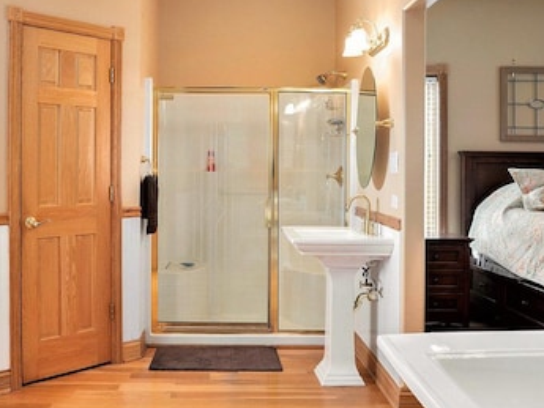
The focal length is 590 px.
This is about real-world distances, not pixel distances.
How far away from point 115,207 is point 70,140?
0.51 metres

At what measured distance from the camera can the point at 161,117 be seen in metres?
4.18

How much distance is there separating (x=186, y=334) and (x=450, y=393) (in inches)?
127

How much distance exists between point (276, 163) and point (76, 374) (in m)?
1.97

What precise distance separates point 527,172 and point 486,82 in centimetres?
86

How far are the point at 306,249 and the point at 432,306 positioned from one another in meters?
1.49

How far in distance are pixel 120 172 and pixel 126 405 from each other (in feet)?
4.60

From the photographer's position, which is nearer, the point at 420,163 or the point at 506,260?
the point at 420,163

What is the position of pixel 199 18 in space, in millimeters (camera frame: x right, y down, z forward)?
(-602, -1539, 4809)

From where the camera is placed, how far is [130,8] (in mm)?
3656

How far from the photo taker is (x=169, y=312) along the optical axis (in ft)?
14.3

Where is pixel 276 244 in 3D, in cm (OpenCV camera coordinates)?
(3, 30, 436)

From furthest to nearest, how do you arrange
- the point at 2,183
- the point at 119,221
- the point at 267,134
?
1. the point at 267,134
2. the point at 119,221
3. the point at 2,183

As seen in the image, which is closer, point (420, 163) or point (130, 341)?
point (420, 163)

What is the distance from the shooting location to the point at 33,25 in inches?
124

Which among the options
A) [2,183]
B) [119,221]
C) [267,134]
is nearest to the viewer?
[2,183]

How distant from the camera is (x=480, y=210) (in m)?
4.91

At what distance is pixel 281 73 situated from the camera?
194 inches

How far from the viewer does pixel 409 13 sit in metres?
3.13

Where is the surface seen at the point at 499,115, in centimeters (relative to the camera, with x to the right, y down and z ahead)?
(185, -73, 510)

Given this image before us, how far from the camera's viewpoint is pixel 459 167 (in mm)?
5082

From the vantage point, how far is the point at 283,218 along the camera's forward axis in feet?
14.3
